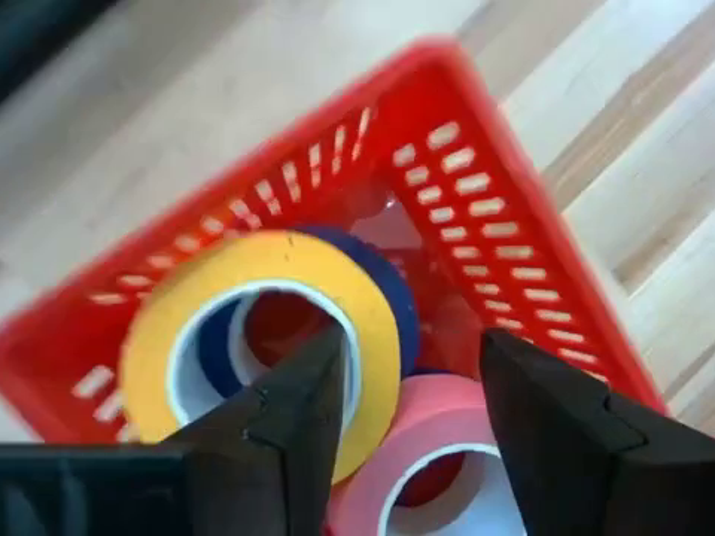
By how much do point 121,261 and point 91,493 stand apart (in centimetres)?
6.7

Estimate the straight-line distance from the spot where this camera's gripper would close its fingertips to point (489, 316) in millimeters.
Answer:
53

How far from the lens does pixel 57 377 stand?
10.9 cm

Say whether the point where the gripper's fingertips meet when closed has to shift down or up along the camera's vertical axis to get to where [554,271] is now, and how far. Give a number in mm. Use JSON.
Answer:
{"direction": "up", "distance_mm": 19}

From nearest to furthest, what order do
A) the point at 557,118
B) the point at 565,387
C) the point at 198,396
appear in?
the point at 565,387 → the point at 198,396 → the point at 557,118

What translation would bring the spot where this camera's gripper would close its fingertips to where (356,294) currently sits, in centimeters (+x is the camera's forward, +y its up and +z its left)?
(-0.7, 1.5, 1.3)

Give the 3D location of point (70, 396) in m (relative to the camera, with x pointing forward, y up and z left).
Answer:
(0.109, -0.029, 0.064)

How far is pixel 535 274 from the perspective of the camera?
0.119 meters

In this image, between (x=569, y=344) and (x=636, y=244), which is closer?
(x=569, y=344)

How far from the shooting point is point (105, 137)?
0.459 feet

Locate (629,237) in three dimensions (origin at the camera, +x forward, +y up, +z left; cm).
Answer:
(17.2, 1.1, -9.9)

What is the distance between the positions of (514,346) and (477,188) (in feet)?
0.139

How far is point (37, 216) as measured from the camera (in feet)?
0.457

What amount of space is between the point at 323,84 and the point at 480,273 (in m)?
0.075

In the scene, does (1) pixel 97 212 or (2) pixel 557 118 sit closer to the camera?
(1) pixel 97 212

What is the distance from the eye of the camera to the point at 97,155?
14.0cm

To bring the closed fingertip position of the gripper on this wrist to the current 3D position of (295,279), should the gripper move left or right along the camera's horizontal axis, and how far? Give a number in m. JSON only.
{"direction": "left", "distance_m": 0.026}

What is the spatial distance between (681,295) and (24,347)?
0.206 metres

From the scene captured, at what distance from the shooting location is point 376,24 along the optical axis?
0.490ft

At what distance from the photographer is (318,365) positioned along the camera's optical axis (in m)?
0.084

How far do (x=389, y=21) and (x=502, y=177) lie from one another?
0.247ft

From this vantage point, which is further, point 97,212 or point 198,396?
point 97,212

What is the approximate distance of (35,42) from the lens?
13.0 centimetres

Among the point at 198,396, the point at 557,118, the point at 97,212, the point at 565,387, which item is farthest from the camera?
the point at 557,118

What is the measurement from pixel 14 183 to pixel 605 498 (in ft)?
0.521

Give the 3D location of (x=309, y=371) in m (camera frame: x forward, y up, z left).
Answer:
(0.082, -0.018, 0.008)

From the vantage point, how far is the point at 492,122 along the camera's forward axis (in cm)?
10.0
